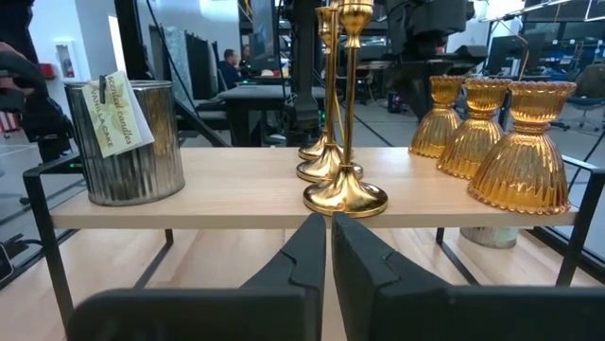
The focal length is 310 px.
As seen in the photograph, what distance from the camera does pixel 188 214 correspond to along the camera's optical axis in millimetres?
226

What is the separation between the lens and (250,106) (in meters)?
1.145

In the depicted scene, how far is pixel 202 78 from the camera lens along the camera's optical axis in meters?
4.641

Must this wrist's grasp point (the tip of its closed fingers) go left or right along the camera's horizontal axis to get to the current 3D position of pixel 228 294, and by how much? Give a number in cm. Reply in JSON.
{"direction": "left", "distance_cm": 1.9}

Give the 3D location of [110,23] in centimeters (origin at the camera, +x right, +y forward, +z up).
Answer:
(-291.0, 465.7, 226.6)

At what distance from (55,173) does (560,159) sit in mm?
402

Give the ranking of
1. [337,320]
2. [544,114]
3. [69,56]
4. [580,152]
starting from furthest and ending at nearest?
[69,56] > [580,152] > [337,320] > [544,114]

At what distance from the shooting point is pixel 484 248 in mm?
444

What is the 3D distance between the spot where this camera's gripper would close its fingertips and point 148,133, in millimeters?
175

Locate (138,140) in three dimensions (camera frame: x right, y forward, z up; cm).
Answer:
(-11.7, 22.1, 2.2)

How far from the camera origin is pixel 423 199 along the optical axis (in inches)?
9.97

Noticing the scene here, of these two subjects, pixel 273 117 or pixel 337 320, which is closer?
pixel 337 320

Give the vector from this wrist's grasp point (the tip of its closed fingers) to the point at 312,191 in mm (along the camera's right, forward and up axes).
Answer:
(-1, 136, 2)

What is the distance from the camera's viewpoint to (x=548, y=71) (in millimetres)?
4160

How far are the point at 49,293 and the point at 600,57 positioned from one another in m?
6.288

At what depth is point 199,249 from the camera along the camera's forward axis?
1.449 feet

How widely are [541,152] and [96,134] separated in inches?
13.21

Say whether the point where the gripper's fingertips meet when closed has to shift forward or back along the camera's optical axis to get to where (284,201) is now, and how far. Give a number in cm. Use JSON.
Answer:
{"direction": "forward", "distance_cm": 14.0}

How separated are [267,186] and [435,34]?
300mm

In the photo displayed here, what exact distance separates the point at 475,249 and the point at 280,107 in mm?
853

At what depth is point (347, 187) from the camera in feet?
0.763

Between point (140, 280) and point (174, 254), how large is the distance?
6.1 centimetres

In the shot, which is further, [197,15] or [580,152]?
[197,15]

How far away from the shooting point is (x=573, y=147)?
3803mm

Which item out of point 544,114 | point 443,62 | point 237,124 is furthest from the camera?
point 237,124

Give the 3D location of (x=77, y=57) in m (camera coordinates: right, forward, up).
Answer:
(-3.210, 4.374, 1.640)

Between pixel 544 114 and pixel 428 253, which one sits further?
pixel 428 253
